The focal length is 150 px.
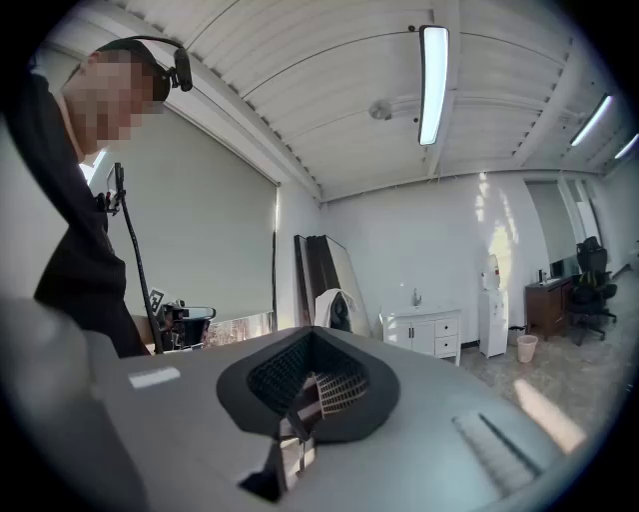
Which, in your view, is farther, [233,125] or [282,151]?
[282,151]

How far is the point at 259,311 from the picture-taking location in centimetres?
151.9

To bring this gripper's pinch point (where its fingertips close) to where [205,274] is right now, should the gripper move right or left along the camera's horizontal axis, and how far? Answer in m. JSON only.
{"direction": "left", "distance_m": 0.878}

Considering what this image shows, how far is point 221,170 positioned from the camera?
121.3 centimetres

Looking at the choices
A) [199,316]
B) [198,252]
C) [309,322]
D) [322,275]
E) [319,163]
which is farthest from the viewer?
[319,163]

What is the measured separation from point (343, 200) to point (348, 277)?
1.529 metres

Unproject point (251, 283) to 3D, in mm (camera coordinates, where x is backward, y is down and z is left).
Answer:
(-1474, 304, 667)

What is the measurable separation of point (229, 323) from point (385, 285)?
2184mm

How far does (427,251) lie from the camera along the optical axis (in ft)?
6.635

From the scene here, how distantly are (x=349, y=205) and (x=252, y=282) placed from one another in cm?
214.1

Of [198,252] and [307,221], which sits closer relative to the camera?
[198,252]

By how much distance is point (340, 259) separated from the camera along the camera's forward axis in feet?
6.604

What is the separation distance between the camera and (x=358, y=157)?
196.1 centimetres

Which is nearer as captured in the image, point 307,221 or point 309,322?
point 309,322

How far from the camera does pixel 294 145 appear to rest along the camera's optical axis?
172.1 centimetres

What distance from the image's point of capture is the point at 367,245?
2.446 m

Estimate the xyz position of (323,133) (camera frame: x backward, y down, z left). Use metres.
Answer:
(-1.554, -1.471, -0.102)

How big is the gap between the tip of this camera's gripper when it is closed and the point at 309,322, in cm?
161.8

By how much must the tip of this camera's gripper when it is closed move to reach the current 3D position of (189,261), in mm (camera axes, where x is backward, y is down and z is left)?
(-831, 3, 941)

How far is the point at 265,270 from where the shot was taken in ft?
5.509

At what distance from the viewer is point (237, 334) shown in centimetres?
136.3

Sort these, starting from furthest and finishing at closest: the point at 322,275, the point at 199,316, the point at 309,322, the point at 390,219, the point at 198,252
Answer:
the point at 390,219, the point at 322,275, the point at 309,322, the point at 198,252, the point at 199,316

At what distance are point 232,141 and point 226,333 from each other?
76.60 inches

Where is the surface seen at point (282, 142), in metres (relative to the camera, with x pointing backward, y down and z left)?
(-1.636, -1.414, 0.425)

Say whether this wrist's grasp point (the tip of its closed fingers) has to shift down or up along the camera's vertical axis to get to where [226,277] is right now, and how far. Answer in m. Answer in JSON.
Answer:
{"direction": "down", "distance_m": 0.155}

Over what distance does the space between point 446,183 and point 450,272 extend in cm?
152.0

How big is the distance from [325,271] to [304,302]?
43.0cm
